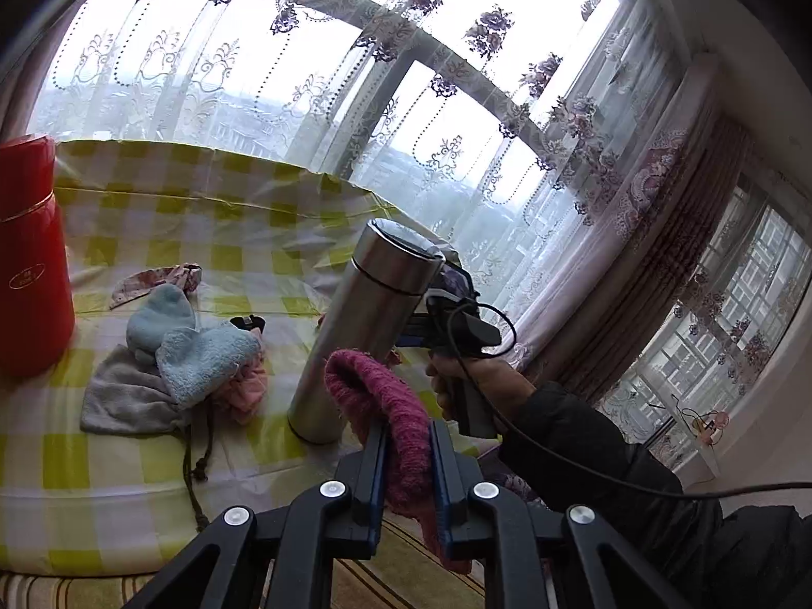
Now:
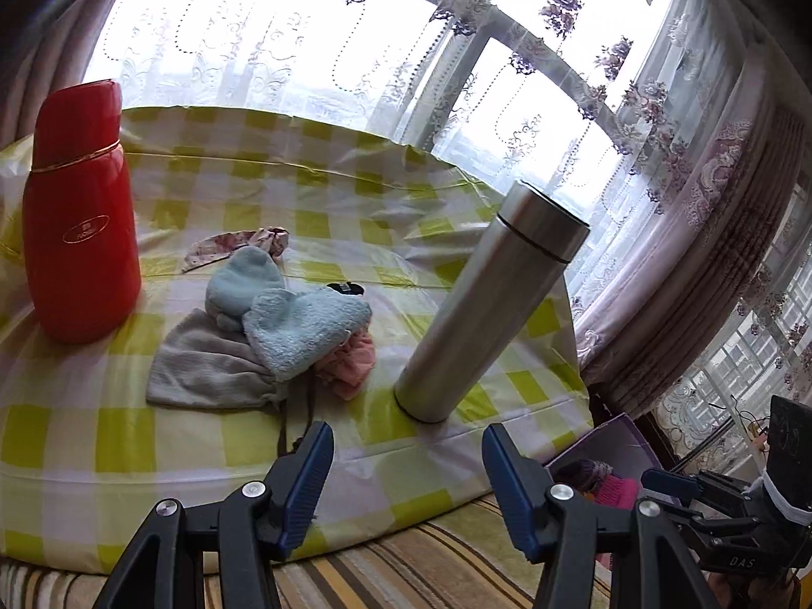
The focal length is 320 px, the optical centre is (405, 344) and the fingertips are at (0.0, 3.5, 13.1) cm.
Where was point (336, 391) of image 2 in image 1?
[233, 416]
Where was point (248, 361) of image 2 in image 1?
[159, 392]
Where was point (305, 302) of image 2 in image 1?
[207, 337]
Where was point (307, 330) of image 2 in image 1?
[204, 364]
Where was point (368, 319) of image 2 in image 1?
[258, 352]
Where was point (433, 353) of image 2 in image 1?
[312, 382]
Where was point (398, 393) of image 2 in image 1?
[291, 417]
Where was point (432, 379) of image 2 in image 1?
[314, 405]
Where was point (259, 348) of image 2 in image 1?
[166, 381]
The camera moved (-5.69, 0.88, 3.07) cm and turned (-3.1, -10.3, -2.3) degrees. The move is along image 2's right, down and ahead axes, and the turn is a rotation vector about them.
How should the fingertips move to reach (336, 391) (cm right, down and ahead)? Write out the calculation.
Match in image 1: (233, 416)
Lens distortion: too large to triangulate
Estimated depth ~ 27.0 cm
Right of the camera ~ -5.9 cm
Down from the camera ~ 4.1 cm
From the fingertips = (right, down, depth) - fingertips = (-5.9, 4.1, 27.0) - (0.0, 3.5, 13.1) = (-5.9, 0.6, 13.9) cm
Between the fingers? no
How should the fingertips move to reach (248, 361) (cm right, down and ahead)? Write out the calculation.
Match in image 1: (159, 392)
Lens distortion: too large to triangulate
Estimated depth ~ 24.3 cm
Right of the camera ~ -13.1 cm
Down from the camera ~ 1.5 cm
From the fingertips = (right, down, depth) - fingertips = (-13.1, 1.5, 24.3) - (0.0, 3.5, 13.1) = (-13.1, -2.0, 11.2) cm
Between the fingers? no
